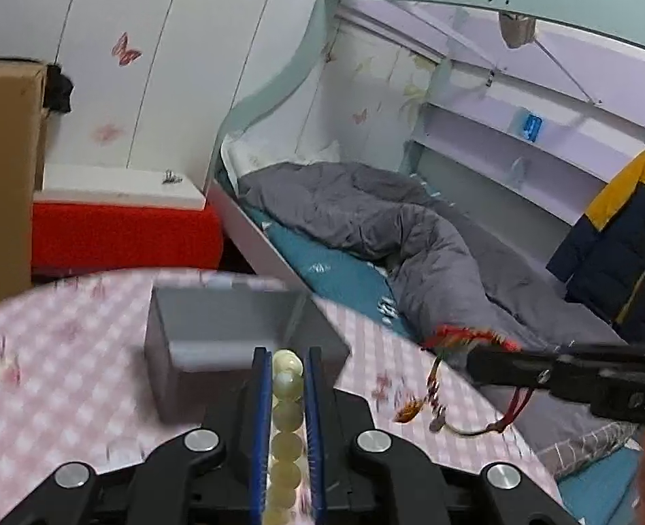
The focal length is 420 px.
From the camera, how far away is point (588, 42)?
4.958ft

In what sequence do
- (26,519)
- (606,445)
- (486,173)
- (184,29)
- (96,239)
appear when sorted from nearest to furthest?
1. (26,519)
2. (606,445)
3. (96,239)
4. (184,29)
5. (486,173)

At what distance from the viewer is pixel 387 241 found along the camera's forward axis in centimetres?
139.5

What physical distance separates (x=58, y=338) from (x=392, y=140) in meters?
2.239

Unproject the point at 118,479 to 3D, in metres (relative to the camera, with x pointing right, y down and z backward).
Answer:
(-0.039, 0.043, -0.067)

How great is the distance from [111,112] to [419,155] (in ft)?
5.653

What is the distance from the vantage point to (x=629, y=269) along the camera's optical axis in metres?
1.262

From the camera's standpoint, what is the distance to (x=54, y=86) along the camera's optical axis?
1081 mm

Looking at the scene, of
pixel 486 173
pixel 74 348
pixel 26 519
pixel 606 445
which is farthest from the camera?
pixel 486 173

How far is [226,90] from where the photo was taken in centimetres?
168.3

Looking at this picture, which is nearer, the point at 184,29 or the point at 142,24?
the point at 142,24

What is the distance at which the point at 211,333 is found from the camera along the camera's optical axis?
1.204 ft

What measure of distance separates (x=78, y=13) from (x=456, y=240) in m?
1.563

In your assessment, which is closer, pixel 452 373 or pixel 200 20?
pixel 452 373

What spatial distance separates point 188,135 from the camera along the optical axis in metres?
1.699

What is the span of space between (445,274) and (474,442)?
2.461ft

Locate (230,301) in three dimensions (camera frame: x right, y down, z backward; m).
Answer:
(-0.079, 0.034, -0.360)

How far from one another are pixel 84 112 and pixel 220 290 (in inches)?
58.51

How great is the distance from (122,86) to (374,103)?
1284mm

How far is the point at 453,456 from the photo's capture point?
0.343 metres

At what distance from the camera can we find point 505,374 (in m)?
0.182

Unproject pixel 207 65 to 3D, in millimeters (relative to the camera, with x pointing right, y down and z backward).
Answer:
(-471, -826, -1579)

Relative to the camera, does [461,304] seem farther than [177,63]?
No
